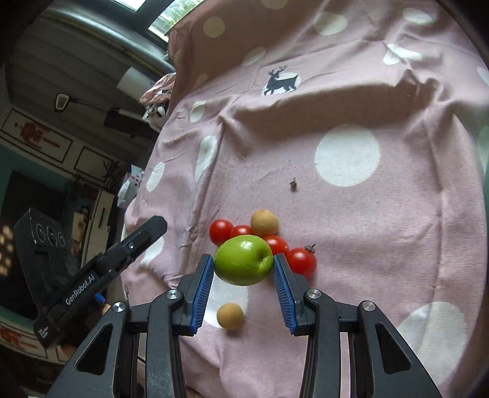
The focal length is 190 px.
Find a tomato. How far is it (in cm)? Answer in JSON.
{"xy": [219, 230], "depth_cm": 19.3}
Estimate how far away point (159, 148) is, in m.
0.416
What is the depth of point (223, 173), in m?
0.234
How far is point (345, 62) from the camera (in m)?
0.176
